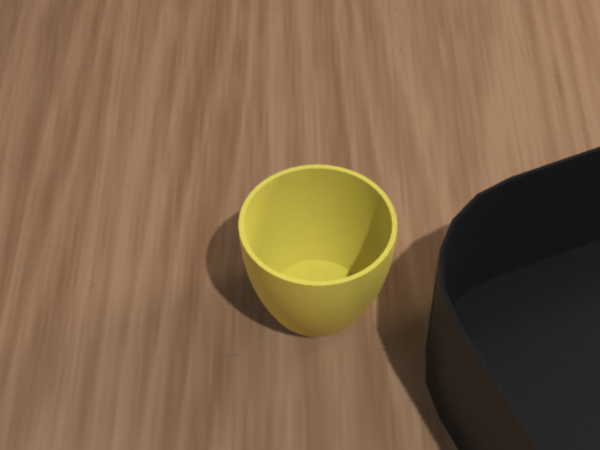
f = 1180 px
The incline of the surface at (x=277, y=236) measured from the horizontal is 74°.
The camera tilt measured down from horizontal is 50°.
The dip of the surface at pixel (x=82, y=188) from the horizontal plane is 0°.
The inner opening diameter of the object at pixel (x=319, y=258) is 2.4 inches.
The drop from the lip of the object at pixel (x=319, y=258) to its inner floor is 2.0 inches.
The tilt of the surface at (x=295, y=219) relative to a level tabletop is 77°.
